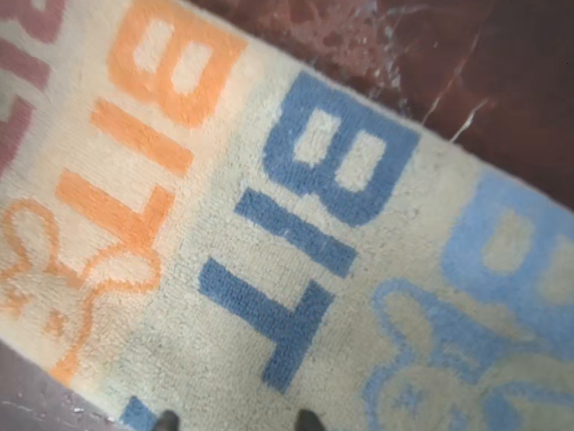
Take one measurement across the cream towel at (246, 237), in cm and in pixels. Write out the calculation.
Real size ≈ 11.7 cm
Edge pixels: (141, 429), (332, 83)
Apparent size = √((332 − 141)² + (429 − 83)²) = 395 px
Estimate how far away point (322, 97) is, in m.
0.117
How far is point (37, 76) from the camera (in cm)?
13.8
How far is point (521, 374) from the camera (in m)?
0.106
